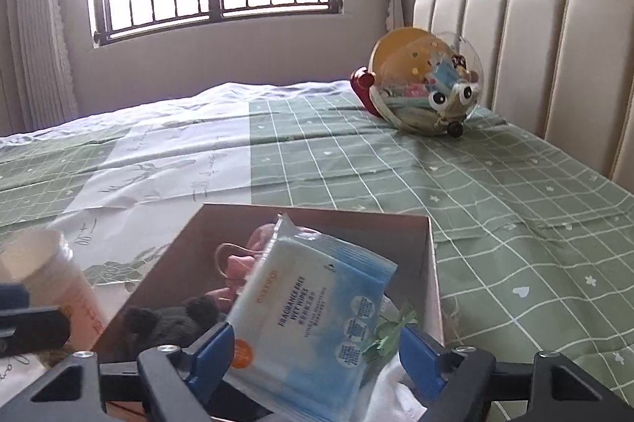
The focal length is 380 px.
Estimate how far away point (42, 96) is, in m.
1.603
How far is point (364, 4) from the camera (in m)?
1.767
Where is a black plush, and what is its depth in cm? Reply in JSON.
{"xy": [177, 326], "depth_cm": 19.7}
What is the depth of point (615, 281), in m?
0.298
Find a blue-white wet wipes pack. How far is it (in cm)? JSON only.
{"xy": [303, 317], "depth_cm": 21.0}
